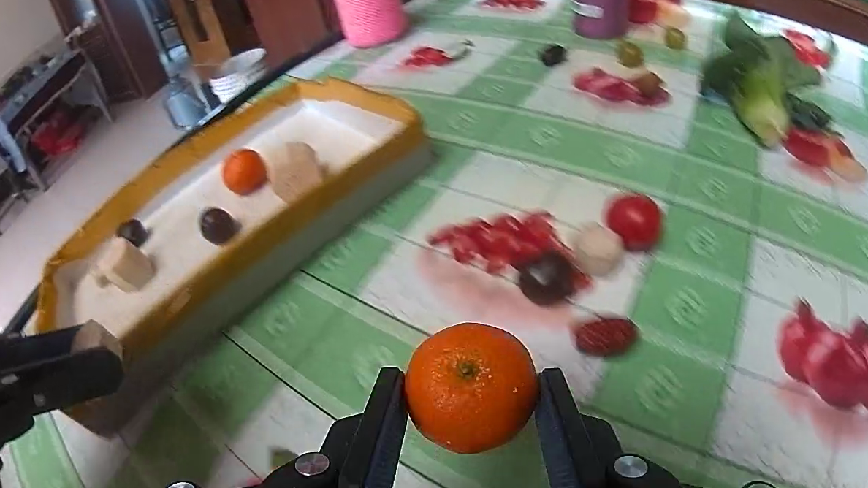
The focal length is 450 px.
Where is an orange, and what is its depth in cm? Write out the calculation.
Position in the image: (470, 381)
Endpoints: (407, 401), (536, 374)
Size in pixels = √((536 - 407)² + (401 - 374)²) = 132 px
True size ≈ 3.3 cm
Distance = focal length × true size / size in pixels = 450 × 3.3 / 132 = 11.2 cm
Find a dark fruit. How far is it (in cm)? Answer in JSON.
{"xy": [605, 335], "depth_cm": 19.0}
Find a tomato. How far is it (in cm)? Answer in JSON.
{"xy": [633, 216], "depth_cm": 21.9}
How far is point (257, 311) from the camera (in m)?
0.24
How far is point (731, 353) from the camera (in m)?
0.19
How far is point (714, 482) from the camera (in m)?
0.15
